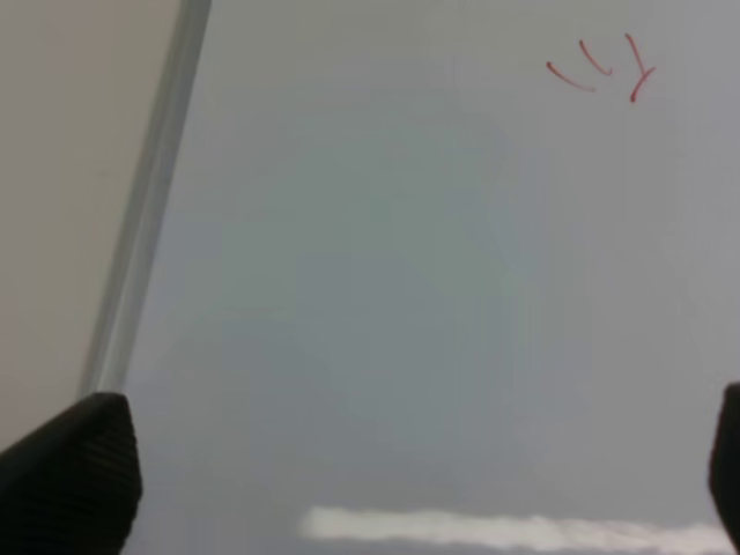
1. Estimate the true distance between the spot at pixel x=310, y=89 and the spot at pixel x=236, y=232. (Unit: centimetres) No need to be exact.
around 13 cm
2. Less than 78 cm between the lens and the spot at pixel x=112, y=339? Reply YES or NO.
YES
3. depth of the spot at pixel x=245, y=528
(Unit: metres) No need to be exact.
around 0.33 m
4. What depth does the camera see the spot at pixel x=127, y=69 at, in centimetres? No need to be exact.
around 52 cm
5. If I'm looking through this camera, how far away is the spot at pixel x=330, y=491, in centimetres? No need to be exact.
around 34 cm
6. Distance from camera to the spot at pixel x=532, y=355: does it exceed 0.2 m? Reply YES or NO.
YES
